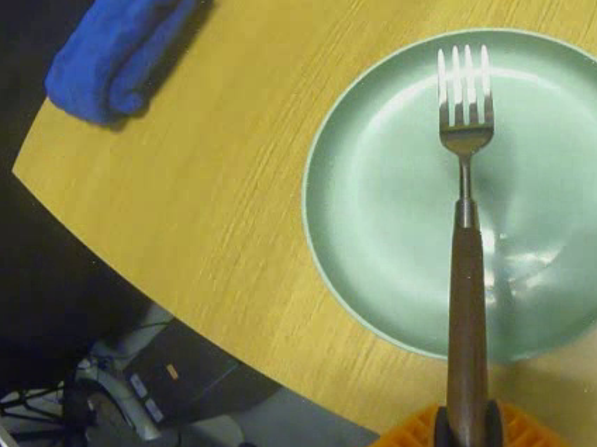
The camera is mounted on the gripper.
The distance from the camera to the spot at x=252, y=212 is 33.4 cm.
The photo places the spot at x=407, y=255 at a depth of 26.5 cm.
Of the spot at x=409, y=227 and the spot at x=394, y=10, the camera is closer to the spot at x=409, y=227.
